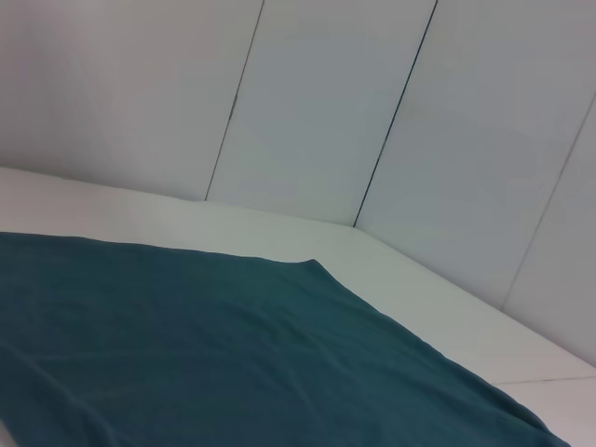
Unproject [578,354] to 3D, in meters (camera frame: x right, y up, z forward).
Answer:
(0.437, -0.194, 0.874)

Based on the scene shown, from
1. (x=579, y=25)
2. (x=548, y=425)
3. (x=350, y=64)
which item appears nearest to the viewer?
(x=548, y=425)

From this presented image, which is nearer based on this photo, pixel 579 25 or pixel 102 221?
pixel 102 221

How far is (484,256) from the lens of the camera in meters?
1.021

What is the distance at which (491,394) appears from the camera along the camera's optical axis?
1.923ft

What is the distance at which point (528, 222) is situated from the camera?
0.961 m

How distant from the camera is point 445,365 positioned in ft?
2.066

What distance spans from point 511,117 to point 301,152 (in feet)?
1.257

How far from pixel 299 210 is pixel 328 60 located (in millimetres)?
296

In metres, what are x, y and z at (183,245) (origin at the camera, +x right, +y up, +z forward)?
(-0.142, -0.024, 0.747)

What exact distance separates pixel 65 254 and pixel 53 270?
4.3 cm

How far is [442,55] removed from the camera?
1.132m

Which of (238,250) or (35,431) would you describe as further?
(238,250)

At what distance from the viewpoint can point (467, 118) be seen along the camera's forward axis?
1.075m

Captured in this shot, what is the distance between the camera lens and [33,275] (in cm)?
51.8

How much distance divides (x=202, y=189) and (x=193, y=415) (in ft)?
2.143

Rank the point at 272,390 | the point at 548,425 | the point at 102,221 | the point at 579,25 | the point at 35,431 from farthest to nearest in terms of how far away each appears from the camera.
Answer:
the point at 579,25, the point at 102,221, the point at 548,425, the point at 272,390, the point at 35,431

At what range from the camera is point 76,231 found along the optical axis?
26.39 inches

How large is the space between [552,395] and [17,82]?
809mm

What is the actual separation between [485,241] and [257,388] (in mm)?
684

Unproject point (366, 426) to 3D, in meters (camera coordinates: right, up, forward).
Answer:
(0.059, -0.160, 0.456)

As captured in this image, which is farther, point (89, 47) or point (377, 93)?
point (377, 93)

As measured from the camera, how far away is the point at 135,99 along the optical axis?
896mm
